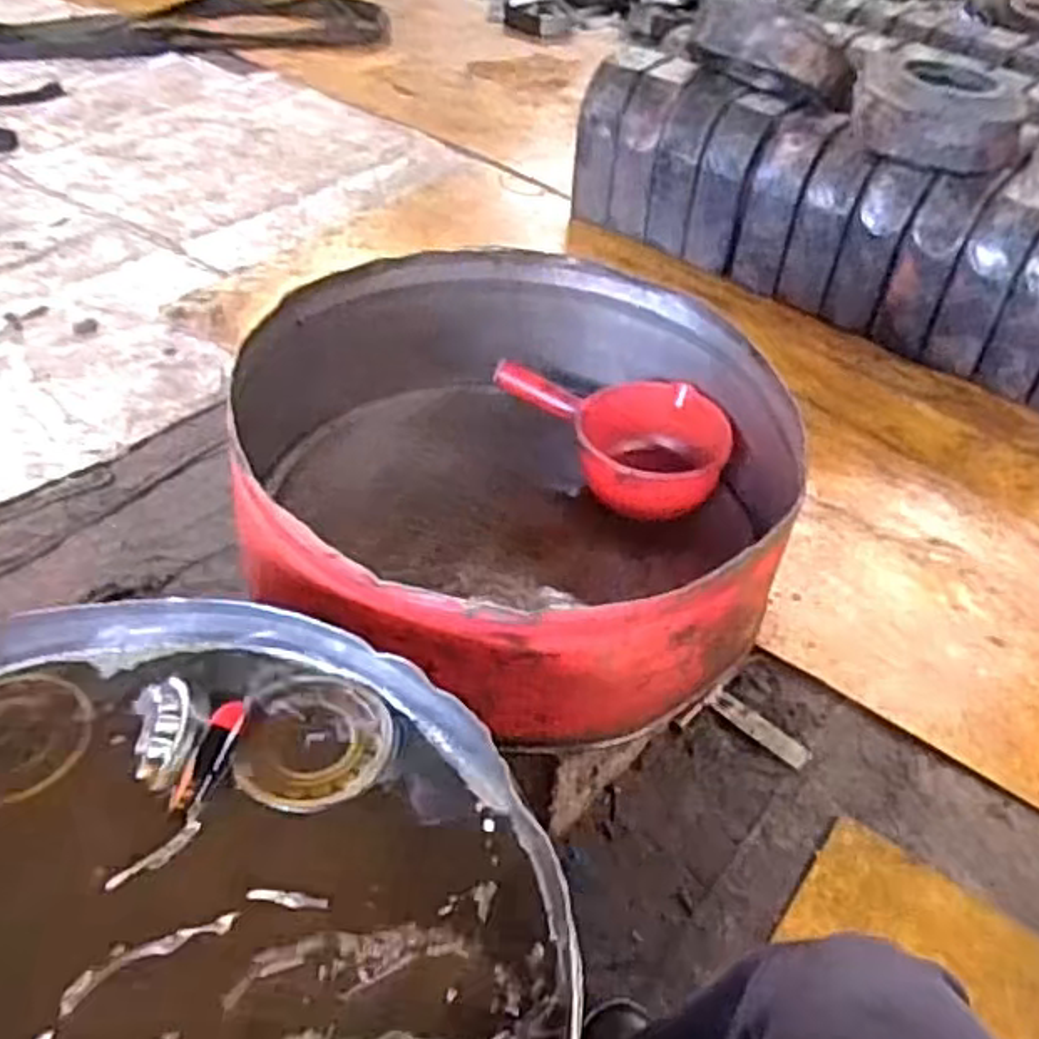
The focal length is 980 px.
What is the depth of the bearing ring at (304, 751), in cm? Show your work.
Opposite edges: (233, 753), (394, 753)
Physical size ≈ 11.5 cm
Apparent size = 394 - 233 = 161 px
Depth = focal length · physical size / apparent size = 980 · 11.5 / 161 = 70.0 cm
